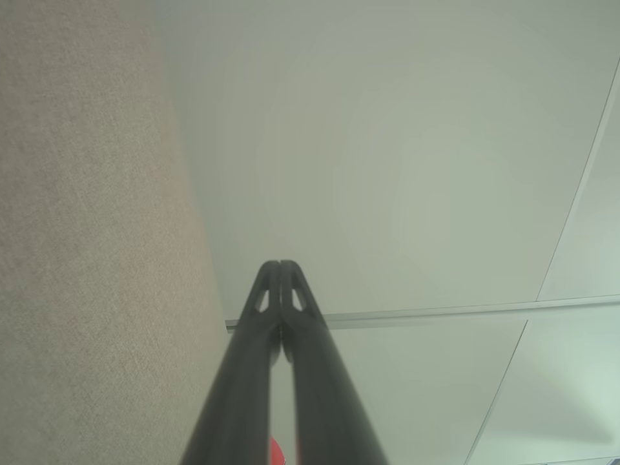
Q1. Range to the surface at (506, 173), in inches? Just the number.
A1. 32.0

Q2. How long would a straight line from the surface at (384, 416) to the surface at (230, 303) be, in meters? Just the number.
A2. 0.788

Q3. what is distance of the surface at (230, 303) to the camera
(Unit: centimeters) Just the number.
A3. 93.9

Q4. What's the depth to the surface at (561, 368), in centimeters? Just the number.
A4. 105.7

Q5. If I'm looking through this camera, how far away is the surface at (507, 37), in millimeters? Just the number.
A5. 677

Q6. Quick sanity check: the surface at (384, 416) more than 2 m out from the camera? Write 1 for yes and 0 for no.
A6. 0

